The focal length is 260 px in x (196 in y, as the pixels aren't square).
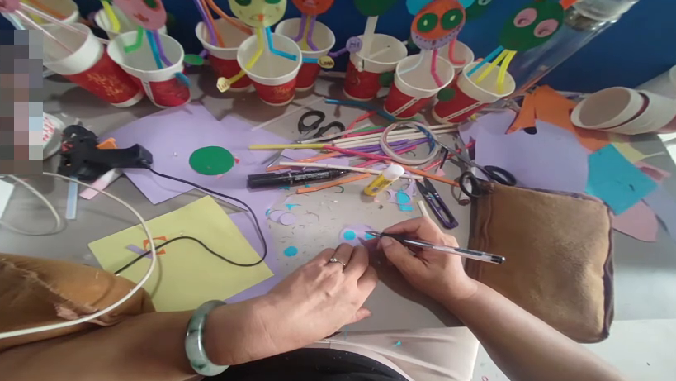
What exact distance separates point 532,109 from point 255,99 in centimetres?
45.0

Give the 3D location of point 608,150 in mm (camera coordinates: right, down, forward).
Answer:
(432, -79, 499)

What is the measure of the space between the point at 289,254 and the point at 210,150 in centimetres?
20.4

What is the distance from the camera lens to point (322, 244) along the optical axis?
1.021 ft

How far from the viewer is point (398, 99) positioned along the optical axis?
1.313ft

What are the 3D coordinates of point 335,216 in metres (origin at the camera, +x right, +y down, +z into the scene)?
(-0.005, 0.045, 0.333)

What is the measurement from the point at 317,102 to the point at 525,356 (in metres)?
0.481

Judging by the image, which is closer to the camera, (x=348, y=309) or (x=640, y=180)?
(x=348, y=309)

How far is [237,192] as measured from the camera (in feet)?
1.042

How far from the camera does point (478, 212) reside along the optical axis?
0.375 m

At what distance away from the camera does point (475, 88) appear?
0.392 meters

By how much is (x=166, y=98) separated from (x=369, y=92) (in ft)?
0.900

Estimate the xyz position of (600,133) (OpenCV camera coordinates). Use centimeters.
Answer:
(45.3, -12.4, 54.4)

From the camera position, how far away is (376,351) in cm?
38.1

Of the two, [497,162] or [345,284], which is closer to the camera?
[345,284]

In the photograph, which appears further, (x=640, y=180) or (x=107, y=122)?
(x=640, y=180)

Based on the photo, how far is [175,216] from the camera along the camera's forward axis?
286 millimetres

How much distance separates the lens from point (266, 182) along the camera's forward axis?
0.323 metres

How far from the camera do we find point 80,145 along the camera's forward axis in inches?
11.13

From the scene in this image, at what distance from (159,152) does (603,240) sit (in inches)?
22.30

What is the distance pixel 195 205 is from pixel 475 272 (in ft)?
1.164

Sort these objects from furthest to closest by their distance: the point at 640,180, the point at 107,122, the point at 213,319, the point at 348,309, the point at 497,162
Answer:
the point at 640,180
the point at 497,162
the point at 107,122
the point at 348,309
the point at 213,319

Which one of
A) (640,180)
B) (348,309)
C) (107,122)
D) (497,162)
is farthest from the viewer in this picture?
(640,180)
